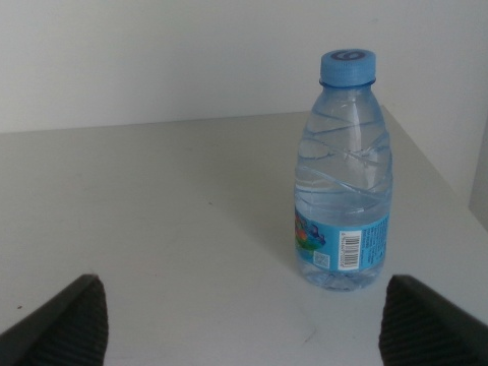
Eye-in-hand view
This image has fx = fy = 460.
1. How far is the bottle beyond where the jaws currently end, along the gripper axis in meters? Return JSON.
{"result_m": 0.179}
2. Is the bottle on the gripper's line, within 0.05 m? Return JSON.
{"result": false}
3. Camera frame question: should the TCP go up or down to point at the blue cap? Return JSON.
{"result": "up"}
